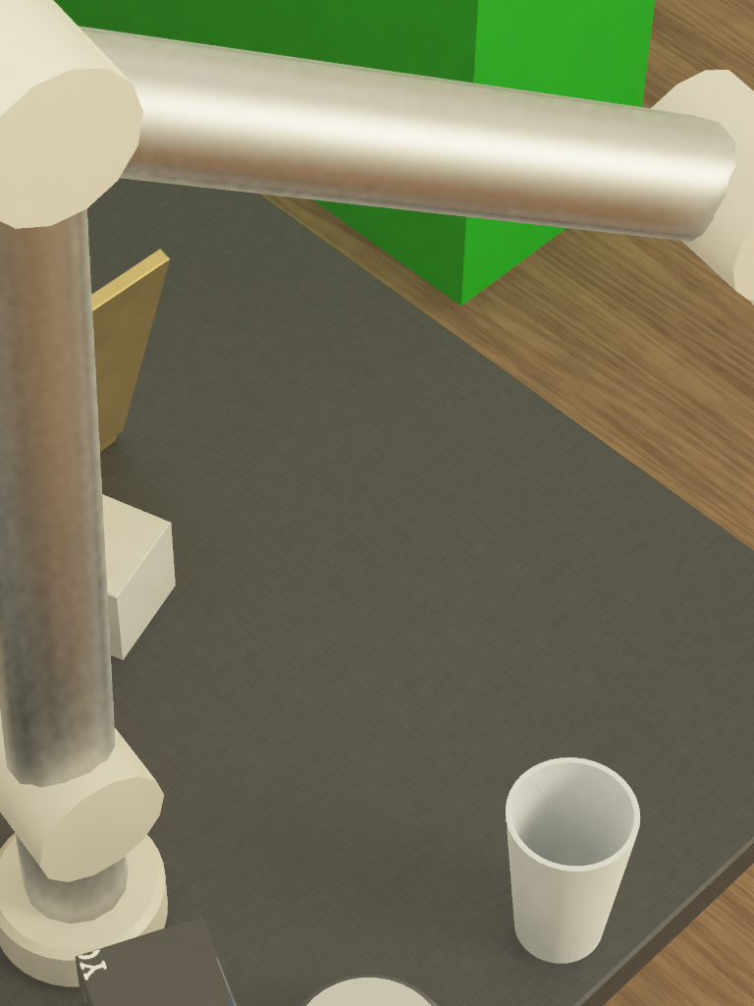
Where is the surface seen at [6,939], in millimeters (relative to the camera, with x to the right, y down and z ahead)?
(-189, 222, 1376)

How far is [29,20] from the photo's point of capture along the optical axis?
3.147 feet

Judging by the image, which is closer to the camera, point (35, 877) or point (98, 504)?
point (98, 504)

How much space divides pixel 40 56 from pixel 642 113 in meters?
0.289

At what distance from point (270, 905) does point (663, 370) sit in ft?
3.900

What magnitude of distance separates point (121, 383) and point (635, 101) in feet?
3.773

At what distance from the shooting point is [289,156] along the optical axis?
3.359 ft

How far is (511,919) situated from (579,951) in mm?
44

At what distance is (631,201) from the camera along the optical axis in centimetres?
111.3

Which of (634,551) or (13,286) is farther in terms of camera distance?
(634,551)

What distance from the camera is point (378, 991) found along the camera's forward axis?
1348 millimetres

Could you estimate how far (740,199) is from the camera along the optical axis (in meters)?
1.130

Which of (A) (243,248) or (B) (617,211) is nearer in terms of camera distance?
(B) (617,211)

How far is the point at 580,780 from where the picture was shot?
1361 millimetres

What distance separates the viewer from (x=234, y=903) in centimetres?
142.0

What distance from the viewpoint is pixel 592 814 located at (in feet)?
4.512

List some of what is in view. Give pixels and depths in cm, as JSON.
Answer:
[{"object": "cup", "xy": [567, 832], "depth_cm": 139.1}]

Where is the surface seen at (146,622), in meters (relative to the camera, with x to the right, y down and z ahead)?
(-0.131, 0.068, 1.531)
